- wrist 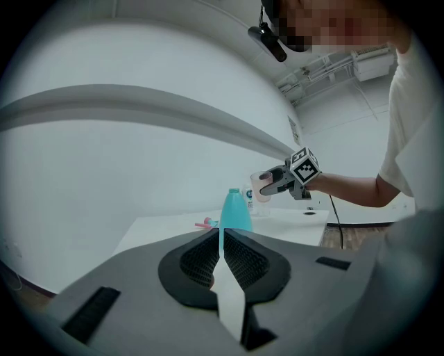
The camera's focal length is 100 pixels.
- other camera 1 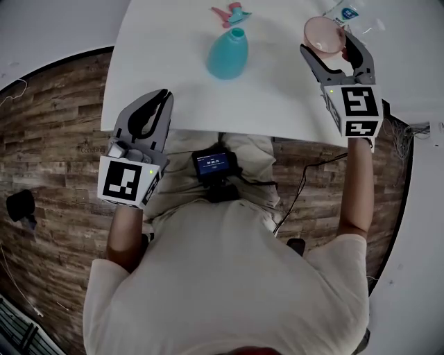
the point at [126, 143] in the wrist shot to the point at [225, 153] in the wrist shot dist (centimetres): 73
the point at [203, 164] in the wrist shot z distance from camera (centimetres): 76
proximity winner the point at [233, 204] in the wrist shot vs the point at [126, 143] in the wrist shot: point at [233, 204] in the wrist shot
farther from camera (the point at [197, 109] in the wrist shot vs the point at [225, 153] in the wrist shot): point at [225, 153] in the wrist shot
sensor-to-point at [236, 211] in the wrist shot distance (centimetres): 22
